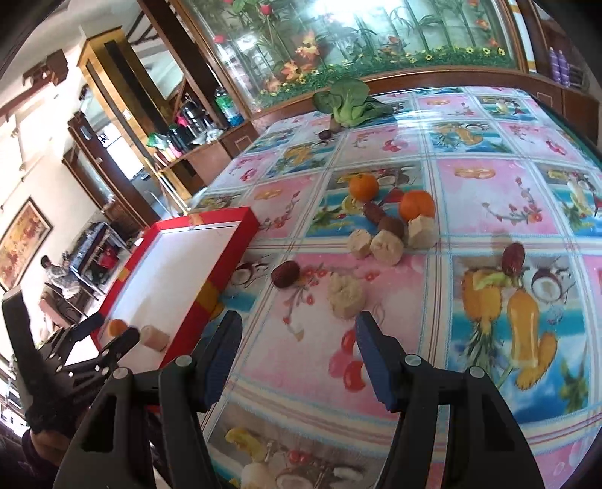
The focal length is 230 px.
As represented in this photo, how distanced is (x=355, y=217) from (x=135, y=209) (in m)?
3.768

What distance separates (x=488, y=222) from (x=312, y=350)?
180mm

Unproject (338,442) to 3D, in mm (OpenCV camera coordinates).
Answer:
(23, 108, 99)

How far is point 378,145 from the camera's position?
30.5 centimetres

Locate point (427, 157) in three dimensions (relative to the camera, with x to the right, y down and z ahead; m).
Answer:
(0.161, -0.121, 0.238)

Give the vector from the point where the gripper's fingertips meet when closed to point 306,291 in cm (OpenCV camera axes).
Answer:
(0.6, -0.6, 5.9)

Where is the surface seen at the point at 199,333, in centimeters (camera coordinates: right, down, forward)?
(-9.6, 7.7, 20.2)

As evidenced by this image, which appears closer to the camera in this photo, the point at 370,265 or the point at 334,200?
the point at 370,265

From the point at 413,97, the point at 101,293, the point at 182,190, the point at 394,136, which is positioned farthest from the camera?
the point at 101,293

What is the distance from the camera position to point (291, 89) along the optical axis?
1.109 m

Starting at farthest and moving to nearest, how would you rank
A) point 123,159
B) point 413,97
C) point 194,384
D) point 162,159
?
point 123,159
point 162,159
point 413,97
point 194,384

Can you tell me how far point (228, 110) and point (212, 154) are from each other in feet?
1.101

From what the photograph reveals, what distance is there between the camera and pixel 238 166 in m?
0.491

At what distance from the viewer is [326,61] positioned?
3.100 feet

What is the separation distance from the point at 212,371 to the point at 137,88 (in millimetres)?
2427

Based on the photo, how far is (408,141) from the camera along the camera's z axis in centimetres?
28.0

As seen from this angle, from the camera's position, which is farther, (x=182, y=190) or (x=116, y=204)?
(x=116, y=204)

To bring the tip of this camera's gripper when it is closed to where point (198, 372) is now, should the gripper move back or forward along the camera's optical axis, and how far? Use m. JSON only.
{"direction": "back", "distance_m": 0.060}

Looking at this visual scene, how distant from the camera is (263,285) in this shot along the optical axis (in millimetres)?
216

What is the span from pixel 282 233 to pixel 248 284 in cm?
6.9

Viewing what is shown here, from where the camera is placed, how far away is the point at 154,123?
1.543m

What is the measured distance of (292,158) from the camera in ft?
1.308

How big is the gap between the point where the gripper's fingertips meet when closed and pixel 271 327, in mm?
59

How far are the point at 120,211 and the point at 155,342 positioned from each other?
408.2 cm

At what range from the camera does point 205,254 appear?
0.288 m

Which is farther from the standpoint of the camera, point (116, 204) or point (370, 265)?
point (116, 204)

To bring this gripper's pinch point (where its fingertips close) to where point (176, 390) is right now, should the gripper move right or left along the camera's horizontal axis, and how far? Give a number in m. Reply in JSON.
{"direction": "left", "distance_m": 0.040}
